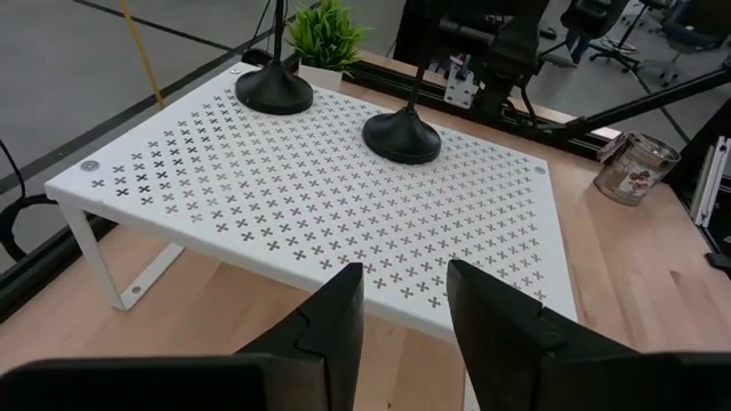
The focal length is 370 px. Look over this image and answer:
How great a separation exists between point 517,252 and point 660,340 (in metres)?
0.29

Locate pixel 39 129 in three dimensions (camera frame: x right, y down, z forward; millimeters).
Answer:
(-1511, -369, 1681)

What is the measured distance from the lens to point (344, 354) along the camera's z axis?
0.238 feet

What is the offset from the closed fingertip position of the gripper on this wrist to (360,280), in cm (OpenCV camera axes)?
(-1.2, -0.2, -1.8)

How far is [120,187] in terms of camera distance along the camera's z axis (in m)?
0.22

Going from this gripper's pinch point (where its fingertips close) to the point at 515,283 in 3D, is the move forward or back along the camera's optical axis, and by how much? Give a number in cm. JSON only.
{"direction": "forward", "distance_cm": 11.7}

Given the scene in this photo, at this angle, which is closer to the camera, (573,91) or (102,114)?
(102,114)

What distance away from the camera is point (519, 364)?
0.213 feet

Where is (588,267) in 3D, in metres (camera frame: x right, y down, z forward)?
(0.275, 0.073, 0.459)

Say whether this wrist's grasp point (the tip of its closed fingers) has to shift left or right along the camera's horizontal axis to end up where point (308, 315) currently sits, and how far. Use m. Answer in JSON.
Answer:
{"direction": "left", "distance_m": 0.022}

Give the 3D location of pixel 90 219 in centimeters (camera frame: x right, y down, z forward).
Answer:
(-26.3, 0.9, 34.7)

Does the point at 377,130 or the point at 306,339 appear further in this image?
the point at 377,130

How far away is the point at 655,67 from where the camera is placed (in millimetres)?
4543

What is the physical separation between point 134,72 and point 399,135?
249.2 centimetres

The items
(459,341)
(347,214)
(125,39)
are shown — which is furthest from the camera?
(125,39)

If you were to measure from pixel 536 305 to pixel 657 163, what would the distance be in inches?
24.22

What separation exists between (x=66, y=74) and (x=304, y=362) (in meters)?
2.70

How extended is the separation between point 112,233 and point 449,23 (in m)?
0.88

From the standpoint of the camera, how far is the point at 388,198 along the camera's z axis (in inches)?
10.27

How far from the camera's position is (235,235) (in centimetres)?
21.0

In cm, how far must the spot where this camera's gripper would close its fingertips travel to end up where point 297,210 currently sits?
13.8

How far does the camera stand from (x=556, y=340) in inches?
2.38

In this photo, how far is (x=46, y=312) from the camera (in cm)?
28.8

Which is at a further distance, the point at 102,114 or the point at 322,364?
the point at 102,114

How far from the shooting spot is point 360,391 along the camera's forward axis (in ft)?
0.97

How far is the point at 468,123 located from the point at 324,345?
676 millimetres

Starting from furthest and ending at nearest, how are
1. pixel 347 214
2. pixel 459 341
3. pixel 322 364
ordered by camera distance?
pixel 347 214
pixel 459 341
pixel 322 364
